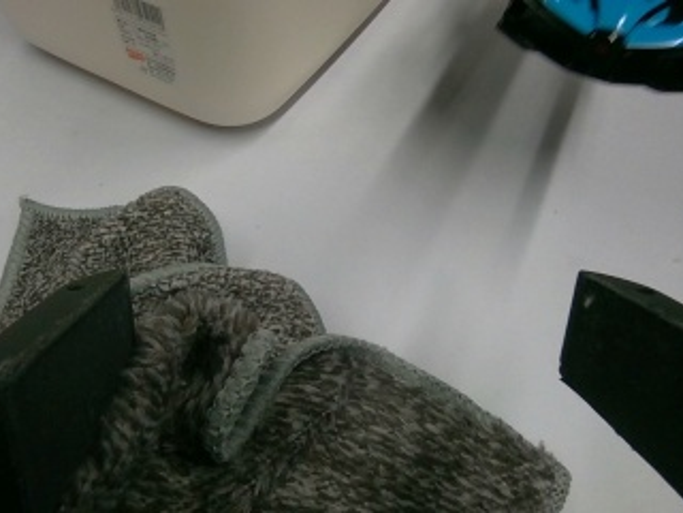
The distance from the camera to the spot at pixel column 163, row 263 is 156 millimetres.
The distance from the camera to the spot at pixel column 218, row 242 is 171 millimetres.
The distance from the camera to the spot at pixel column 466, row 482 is 130 millimetres.
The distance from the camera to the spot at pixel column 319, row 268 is 192 millimetres.
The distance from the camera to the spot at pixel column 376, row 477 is 130 millimetres.
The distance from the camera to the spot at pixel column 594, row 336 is 89 millimetres.
